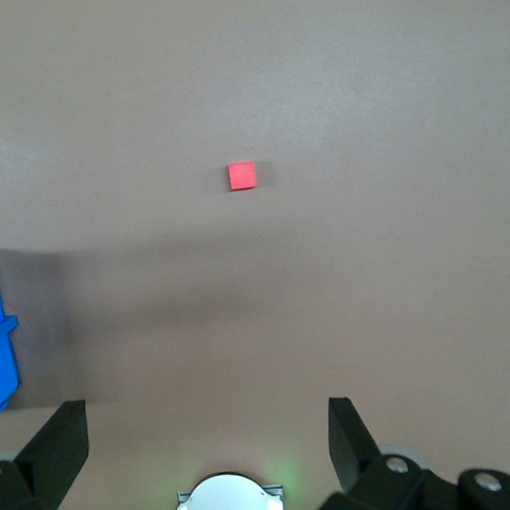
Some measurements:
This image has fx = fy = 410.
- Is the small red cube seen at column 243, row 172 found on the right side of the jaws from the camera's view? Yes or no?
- yes
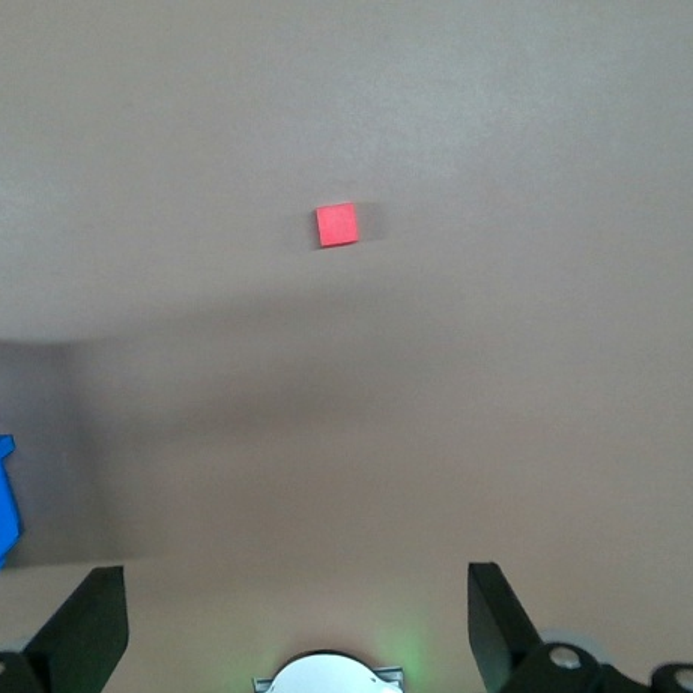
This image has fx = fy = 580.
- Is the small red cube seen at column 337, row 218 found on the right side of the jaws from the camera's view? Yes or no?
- yes
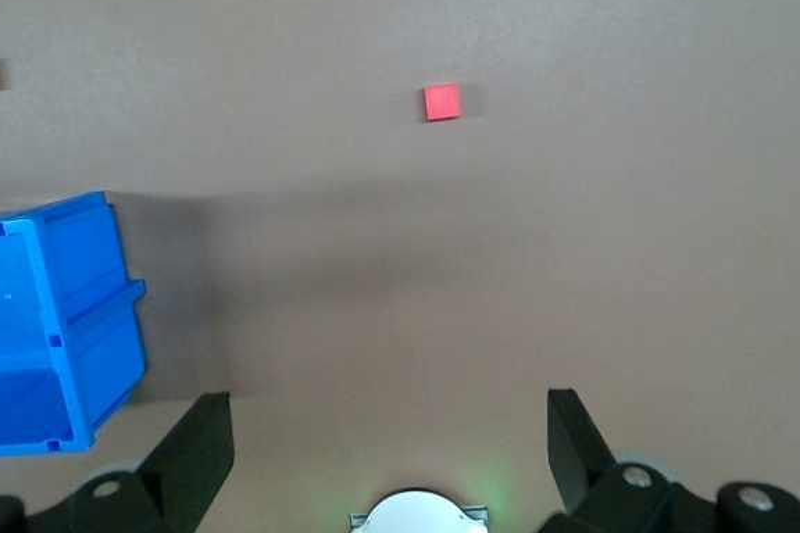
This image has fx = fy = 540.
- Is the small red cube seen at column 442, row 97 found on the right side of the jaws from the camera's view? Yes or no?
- yes
